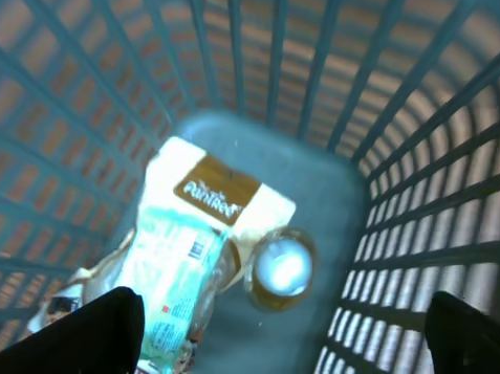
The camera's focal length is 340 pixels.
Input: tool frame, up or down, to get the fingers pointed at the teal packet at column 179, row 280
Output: down
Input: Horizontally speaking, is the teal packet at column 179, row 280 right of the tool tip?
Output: nope
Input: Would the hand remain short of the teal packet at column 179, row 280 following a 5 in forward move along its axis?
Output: yep
